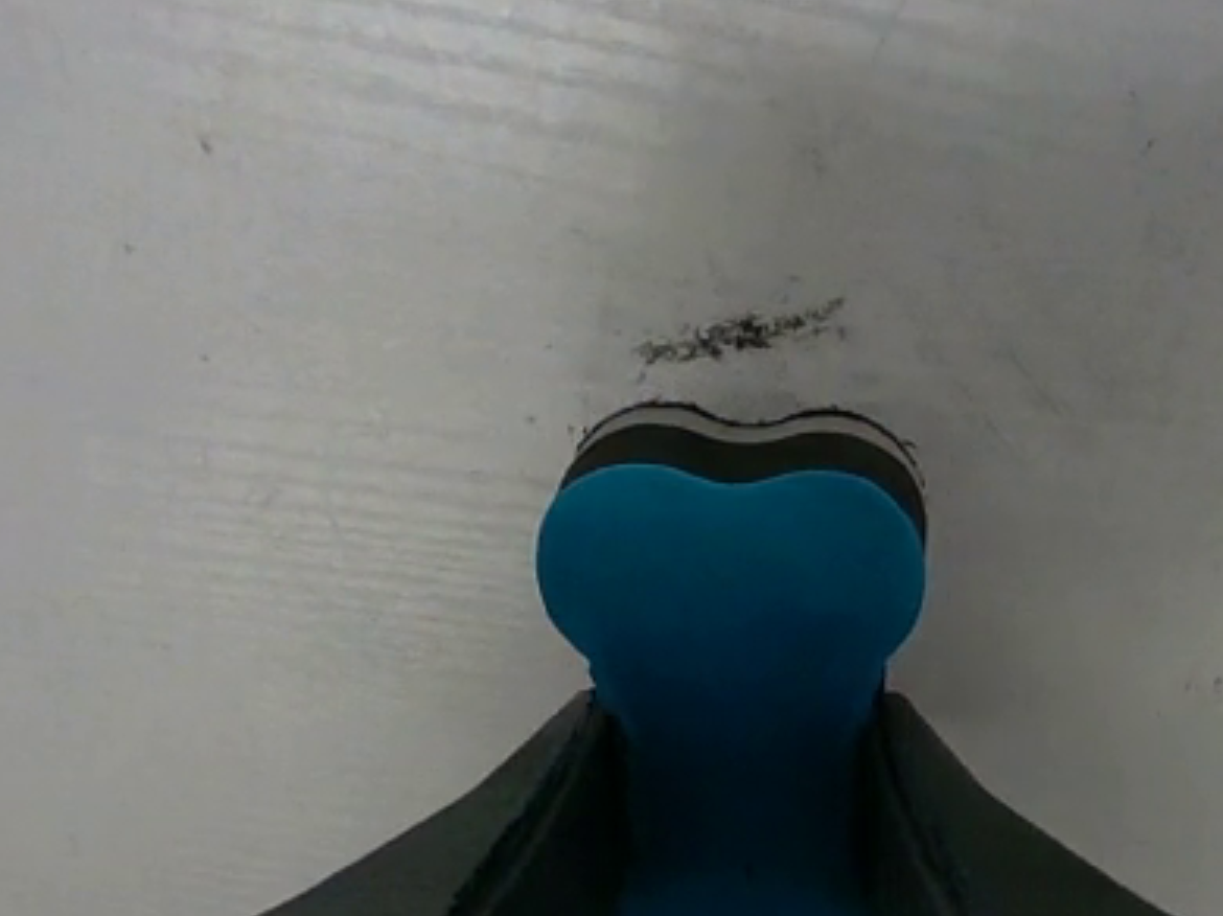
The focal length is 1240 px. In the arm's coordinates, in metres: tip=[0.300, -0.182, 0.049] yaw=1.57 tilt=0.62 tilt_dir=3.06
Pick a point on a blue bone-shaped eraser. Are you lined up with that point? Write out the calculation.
Blue bone-shaped eraser: pixel (735, 635)
Spot straight below the gripper: (748, 720)
Error right in the image ≈ -0.001 m
Error up in the image ≈ 0.016 m
Image right, in the arm's axes = (cos(yaw), sin(yaw)) = (cos(1.57), sin(1.57)) = (0.001, 1.000)
Image up, in the arm's axes = (-sin(yaw), cos(yaw)) = (-1.000, 0.001)
Move = error right × image right + error up × image up = -0.001 × (0.001, 1.000) + 0.016 × (-1.000, 0.001) = (-0.016, -0.001) m
Target = tip + move = (0.300, -0.182) + (-0.016, -0.001) = (0.284, -0.183) m
Length of the move = √((-0.016)² + (-0.001)²) = 0.016 m
Lined up (within 0.02 m)? 0.016 < 0.02, so yes
